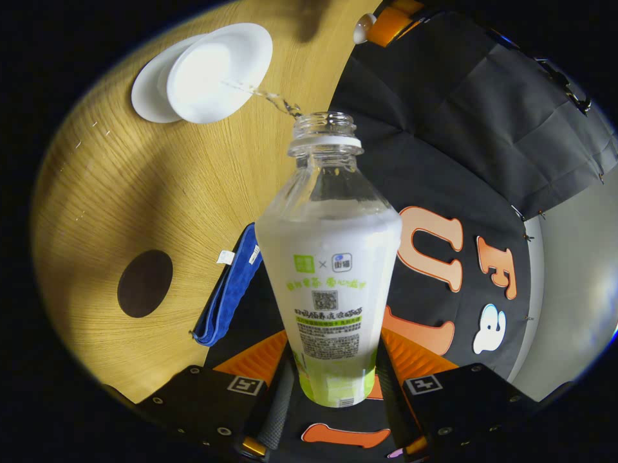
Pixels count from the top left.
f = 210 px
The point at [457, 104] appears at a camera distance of 51.4 cm.
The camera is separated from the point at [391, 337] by 10.6 cm.
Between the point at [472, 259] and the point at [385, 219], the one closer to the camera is the point at [385, 219].
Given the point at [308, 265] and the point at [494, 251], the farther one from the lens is the point at [494, 251].
